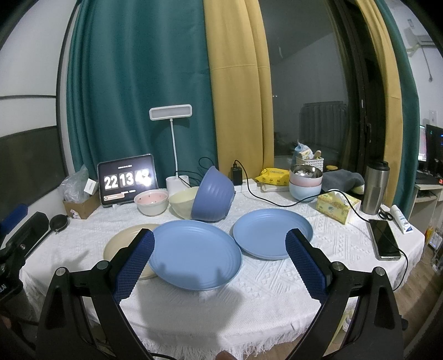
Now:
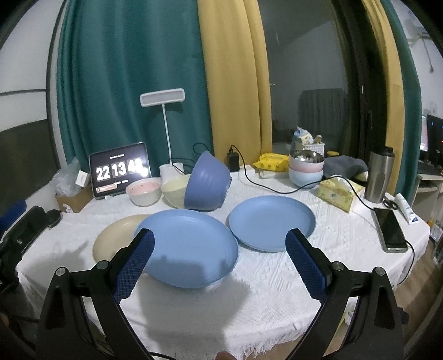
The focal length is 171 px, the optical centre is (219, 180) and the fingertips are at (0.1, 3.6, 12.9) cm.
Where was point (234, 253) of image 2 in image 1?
[237, 260]
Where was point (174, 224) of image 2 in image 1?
[180, 232]
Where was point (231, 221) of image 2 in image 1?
[234, 231]
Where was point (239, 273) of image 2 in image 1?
[242, 278]
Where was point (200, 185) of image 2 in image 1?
[207, 198]
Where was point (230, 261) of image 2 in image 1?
[234, 267]
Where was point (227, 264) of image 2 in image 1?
[230, 270]
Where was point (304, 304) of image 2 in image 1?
[303, 305]
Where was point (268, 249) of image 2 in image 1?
[269, 257]
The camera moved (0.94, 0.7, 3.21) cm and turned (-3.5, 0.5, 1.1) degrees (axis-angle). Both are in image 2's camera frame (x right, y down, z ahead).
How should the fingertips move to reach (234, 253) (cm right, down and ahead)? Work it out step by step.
Match in image 1: (237, 260)
Lens distortion: small
Without the rotation = (237, 260) rotated by (3.5, -0.5, -1.1) degrees = (236, 247)
Shift in y = 247 − 253 = -6 px, too small to triangulate
Estimated depth ≈ 28.5 cm
Right of the camera ≈ 2.6 cm
Down from the camera ≈ 13.0 cm
From the fingertips = (right, down, depth) − fingertips = (2.6, 13.0, 28.5) − (0.1, 3.6, 12.9) = (2.5, 9.4, 15.6) cm
Is that point where the fingertips would close? no
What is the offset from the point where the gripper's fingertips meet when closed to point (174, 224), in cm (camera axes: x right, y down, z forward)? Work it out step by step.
Match in image 1: (180, 232)
Lens distortion: small
Without the rotation = (180, 232) rotated by (3.5, -0.5, -1.1) degrees = (180, 222)
Shift in x = 180 − 174 = 6 px, too small to triangulate
Estimated depth ≈ 34.4 cm
Right of the camera ≈ -9.5 cm
Down from the camera ≈ 9.1 cm
From the fingertips = (right, down, depth) − fingertips = (-9.5, 9.1, 34.4) − (0.1, 3.6, 12.9) = (-9.6, 5.5, 21.5) cm
Is that point where the fingertips would close? no
